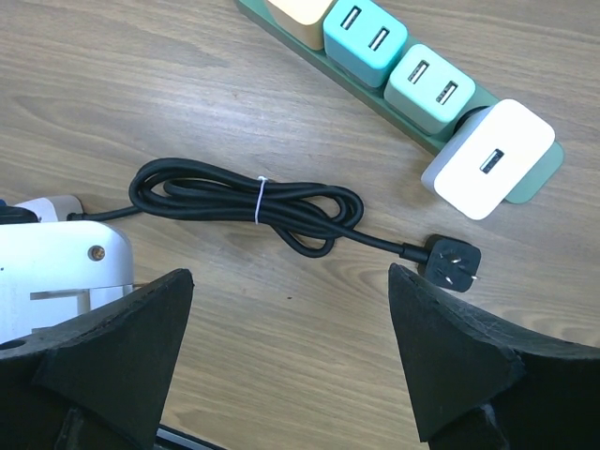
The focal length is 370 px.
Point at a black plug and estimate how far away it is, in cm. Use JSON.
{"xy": [451, 267], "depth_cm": 25.2}
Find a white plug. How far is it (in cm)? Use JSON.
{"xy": [501, 142], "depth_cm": 17.5}
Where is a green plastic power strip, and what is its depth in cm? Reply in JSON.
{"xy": [265, 21], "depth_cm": 24.7}
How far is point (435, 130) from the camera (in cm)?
21.0
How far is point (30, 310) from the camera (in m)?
0.13
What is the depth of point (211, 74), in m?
0.28
